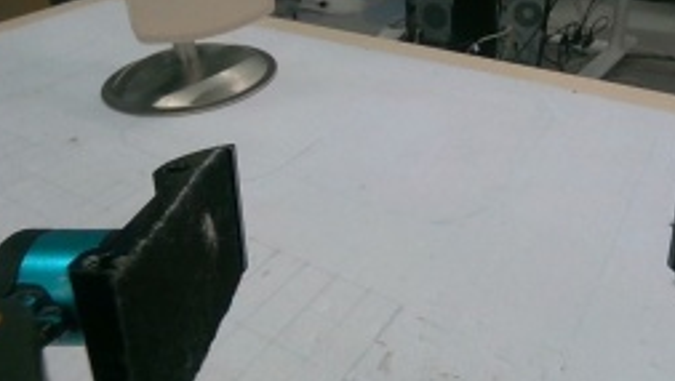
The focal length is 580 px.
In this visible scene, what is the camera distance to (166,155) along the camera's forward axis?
16.28 inches

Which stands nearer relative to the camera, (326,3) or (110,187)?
(110,187)

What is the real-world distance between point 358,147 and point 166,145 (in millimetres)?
138

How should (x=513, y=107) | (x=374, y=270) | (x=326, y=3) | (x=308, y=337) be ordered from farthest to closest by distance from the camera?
(x=326, y=3) > (x=513, y=107) > (x=374, y=270) > (x=308, y=337)

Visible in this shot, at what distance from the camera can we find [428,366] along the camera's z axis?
24.8cm

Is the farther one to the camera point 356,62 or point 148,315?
point 356,62

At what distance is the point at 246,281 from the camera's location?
0.998ft

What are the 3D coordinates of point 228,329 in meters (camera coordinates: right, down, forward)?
(-0.049, 0.063, 0.277)

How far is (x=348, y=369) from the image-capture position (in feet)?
0.823

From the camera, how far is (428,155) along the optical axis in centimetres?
38.3

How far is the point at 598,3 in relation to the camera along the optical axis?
7.960 feet

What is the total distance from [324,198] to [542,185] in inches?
5.23

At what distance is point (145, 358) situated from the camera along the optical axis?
7.1cm

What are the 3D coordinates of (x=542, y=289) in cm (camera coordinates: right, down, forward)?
(10.0, 4.8, 27.5)

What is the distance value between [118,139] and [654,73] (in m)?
1.974

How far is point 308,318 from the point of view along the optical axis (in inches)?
10.88

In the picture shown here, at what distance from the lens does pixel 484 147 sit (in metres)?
0.382

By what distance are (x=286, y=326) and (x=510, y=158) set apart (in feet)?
0.609

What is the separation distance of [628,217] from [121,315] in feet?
1.006

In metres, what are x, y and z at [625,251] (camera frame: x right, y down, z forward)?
(0.149, 0.032, 0.289)

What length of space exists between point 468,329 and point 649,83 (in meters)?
1.920

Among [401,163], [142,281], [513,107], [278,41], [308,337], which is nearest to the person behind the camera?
[142,281]

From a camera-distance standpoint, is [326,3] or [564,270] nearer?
[564,270]
